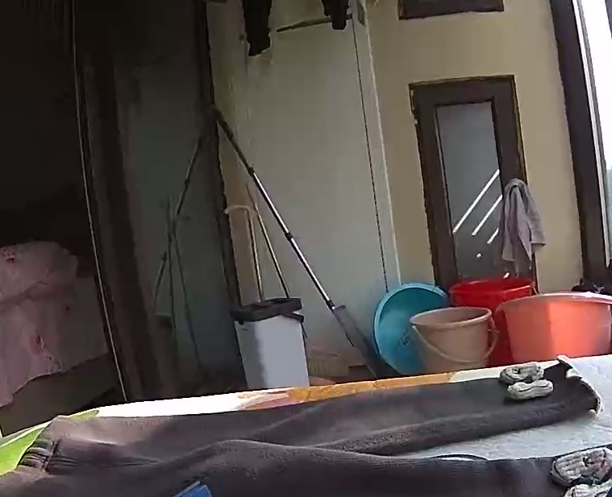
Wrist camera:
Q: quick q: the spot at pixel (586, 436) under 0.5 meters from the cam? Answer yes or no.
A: yes
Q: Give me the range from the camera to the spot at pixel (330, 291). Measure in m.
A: The depth is 2.47 meters.
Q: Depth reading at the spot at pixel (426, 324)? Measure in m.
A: 1.97 meters from the camera.
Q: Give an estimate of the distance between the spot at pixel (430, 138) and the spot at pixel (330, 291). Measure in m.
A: Around 0.76 meters, point to point.
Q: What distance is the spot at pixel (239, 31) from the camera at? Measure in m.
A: Around 2.51 meters.
